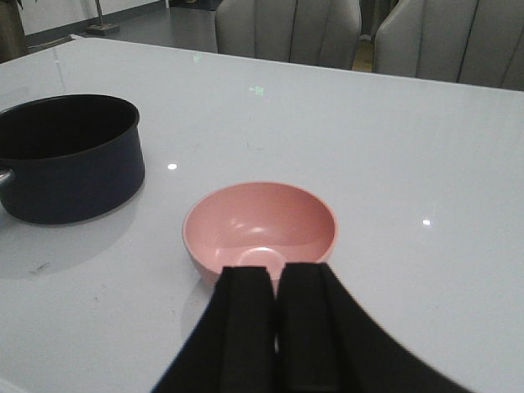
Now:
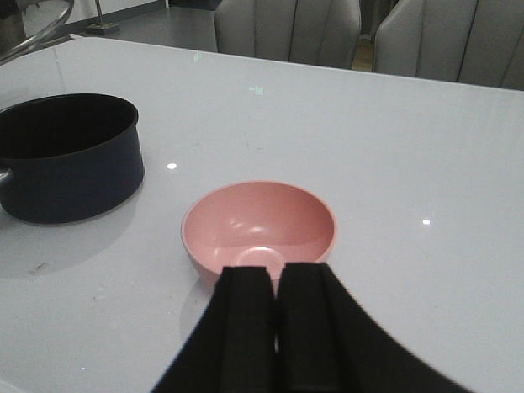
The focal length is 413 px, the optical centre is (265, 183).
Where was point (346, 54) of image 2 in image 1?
[346, 54]
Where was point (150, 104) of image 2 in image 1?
[151, 105]
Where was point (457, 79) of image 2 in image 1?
[457, 79]
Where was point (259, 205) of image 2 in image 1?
[260, 206]
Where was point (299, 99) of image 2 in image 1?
[300, 100]
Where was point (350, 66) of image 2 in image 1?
[350, 67]
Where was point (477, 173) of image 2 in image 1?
[477, 174]
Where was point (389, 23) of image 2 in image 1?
[389, 24]
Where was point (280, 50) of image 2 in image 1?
[280, 50]
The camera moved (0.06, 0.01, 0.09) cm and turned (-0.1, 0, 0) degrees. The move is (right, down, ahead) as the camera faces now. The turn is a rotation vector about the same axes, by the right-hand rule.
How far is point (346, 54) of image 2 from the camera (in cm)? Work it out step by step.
In image 1: (346, 54)
Lens distortion: small
Without the rotation = (346, 54) rotated by (0.1, 0, 0) degrees = (346, 53)
Shift in y = 53 - 54 = -1 px, too small to triangulate
Depth by eye ≈ 122.6 cm
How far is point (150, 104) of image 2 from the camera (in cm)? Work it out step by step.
In image 1: (151, 105)
Lens distortion: small
Without the rotation = (151, 105) rotated by (0.1, 0, 0) degrees = (151, 104)
Shift in x = 151 - 150 = 1 px, too small to triangulate
Depth by eye ≈ 73.2 cm
